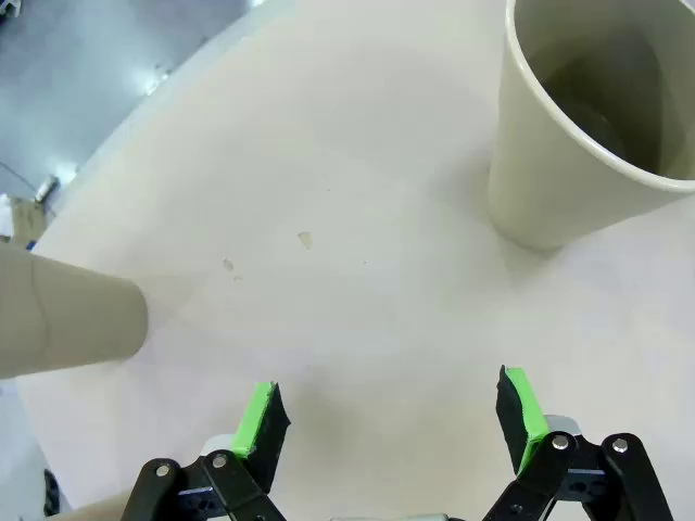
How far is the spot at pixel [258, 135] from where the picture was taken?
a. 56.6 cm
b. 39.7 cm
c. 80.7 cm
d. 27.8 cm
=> d.
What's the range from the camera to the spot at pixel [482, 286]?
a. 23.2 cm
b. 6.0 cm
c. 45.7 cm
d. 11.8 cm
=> a.
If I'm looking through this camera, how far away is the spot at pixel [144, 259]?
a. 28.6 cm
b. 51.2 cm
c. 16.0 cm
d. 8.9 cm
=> a.
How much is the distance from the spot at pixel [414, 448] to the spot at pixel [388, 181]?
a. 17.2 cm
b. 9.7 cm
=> a.
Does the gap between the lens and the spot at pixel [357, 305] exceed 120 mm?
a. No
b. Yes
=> b.
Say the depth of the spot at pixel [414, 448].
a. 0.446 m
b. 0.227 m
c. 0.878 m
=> b.
